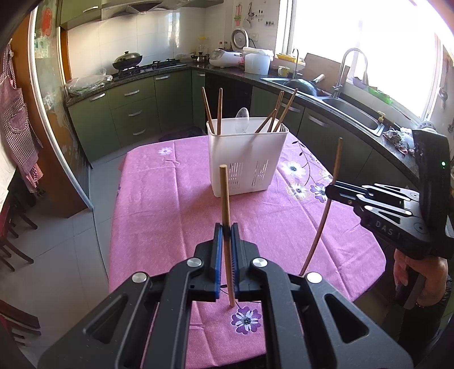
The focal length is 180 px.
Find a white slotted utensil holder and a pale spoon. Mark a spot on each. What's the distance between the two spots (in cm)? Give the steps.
White slotted utensil holder: pixel (245, 158), depth ≈ 31.6 cm
Pale spoon: pixel (243, 122), depth ≈ 32.2 cm
Offset in the image plane ≈ 7.3 cm
Depth offset = 32.2 − 31.6 = 0.6 cm
Total distance = √(offset in the image plane² + depth offset²) = √(7.3² + 0.6²) = 7.3 cm
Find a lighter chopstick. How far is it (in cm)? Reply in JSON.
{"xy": [224, 195], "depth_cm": 13.2}
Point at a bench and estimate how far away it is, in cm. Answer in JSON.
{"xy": [159, 198], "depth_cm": 37.4}
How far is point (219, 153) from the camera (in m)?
0.293
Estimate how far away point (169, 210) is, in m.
0.355
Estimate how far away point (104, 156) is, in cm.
150.8
